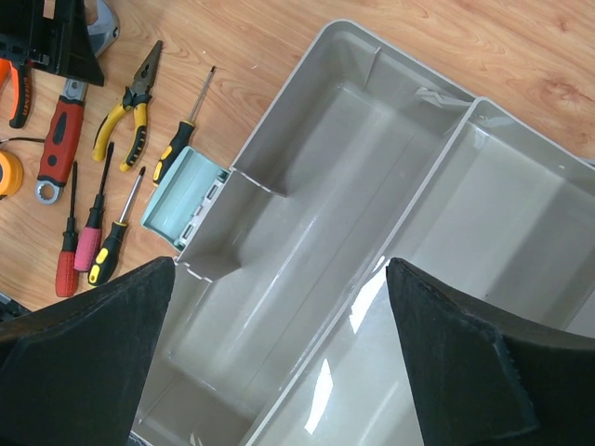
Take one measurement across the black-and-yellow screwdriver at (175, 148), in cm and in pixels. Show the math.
Physical size ≈ 13.4 cm
Edges: (155, 185), (209, 87)
Apparent size = √((209 - 155)² + (185 - 87)²) = 112 px
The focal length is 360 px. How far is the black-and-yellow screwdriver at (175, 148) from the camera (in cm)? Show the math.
Distance = focal length · physical size / apparent size = 360 · 13.4 / 112 = 43.1 cm
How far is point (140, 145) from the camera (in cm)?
43.6
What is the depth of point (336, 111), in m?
0.418
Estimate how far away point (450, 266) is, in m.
0.291
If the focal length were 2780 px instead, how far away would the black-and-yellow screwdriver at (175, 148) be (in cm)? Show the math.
Distance = focal length · physical size / apparent size = 2780 · 13.4 / 112 = 332.6 cm
